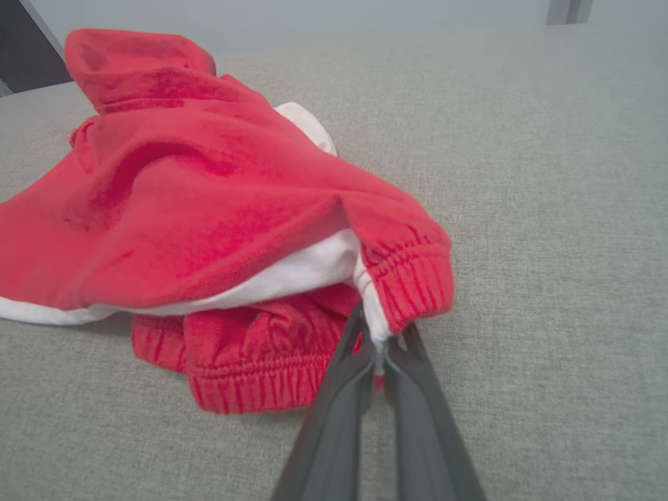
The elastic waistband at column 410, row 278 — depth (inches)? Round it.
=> Close to 3 in.
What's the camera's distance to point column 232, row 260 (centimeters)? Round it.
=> About 10 cm from the camera.
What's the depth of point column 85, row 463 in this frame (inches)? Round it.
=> 5 in, roughly.
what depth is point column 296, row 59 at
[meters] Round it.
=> It's 0.32 m away.
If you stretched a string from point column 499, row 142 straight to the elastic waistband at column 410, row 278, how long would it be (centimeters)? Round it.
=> That's roughly 14 cm.
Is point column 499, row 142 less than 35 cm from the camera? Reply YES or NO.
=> YES.
